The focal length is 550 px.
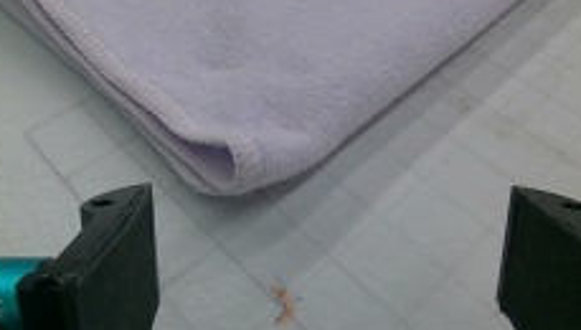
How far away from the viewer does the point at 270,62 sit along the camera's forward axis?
0.18 m

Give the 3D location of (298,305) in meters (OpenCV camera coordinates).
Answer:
(0.002, 0.036, 0.138)

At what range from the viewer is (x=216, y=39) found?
18.6cm

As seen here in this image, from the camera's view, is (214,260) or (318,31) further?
(318,31)

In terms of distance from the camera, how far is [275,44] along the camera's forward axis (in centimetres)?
18.5

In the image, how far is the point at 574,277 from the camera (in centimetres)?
8.2

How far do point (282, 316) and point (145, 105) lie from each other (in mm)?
70

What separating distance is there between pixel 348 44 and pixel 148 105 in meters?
0.07

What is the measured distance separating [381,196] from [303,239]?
2.8cm

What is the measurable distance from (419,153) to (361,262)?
0.04m

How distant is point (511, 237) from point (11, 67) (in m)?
0.17

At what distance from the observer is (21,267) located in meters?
0.08

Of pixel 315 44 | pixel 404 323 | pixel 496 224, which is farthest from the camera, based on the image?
pixel 315 44

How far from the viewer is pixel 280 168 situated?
148 mm

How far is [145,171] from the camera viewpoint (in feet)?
0.53

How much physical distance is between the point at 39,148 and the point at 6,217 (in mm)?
25

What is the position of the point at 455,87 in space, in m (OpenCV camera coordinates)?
(0.056, -0.026, 0.191)

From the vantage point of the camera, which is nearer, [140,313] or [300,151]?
[140,313]

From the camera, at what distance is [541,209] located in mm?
91

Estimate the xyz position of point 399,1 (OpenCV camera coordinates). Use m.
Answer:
(0.039, -0.058, 0.201)

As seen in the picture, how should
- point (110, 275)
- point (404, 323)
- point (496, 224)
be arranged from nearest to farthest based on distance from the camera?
point (110, 275) → point (404, 323) → point (496, 224)

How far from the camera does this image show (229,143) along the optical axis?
14.0 centimetres

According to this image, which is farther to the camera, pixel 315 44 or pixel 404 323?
pixel 315 44
